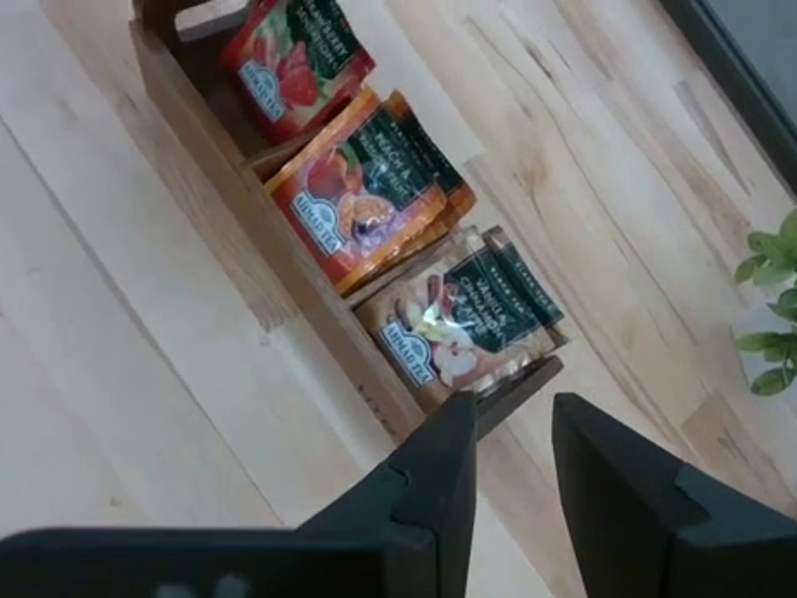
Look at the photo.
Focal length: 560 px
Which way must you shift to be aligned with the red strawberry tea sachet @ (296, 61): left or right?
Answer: Left.
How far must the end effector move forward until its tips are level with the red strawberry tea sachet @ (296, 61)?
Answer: Around 204 mm.
